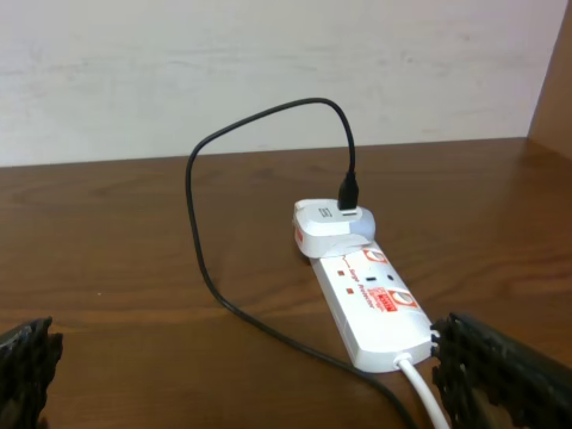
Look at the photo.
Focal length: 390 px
How far should I advance the hand so its fingertips are level with the charger at [191, 192]? Round it. Don't use digits.
Answer: Thirty-eight centimetres.
Give me the side offset to the charger at [191, 192], measured from the fingertips. Round it. Don't use digits.
Answer: Left: six centimetres.
